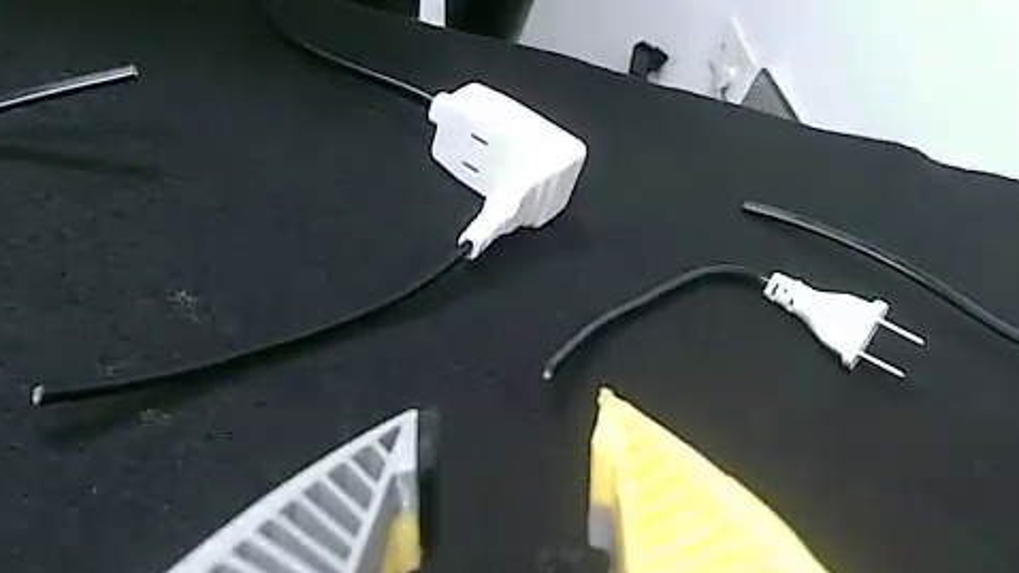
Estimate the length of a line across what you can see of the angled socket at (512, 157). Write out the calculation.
Physical size ≈ 4.2 cm
Endpoints: (455, 176), (575, 138)
Apparent size = √((575 - 455)² + (176 - 138)²) = 126 px
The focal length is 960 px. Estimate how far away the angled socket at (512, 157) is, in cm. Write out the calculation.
Distance from the camera = focal length × physical size / apparent size = 960 × 4.2 / 126 = 32.0 cm
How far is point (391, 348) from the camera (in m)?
0.258
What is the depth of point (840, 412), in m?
0.298
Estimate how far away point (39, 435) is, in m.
0.205
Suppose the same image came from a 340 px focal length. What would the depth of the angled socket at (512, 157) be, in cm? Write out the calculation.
Distance from the camera = focal length × physical size / apparent size = 340 × 4.2 / 126 = 11.3 cm
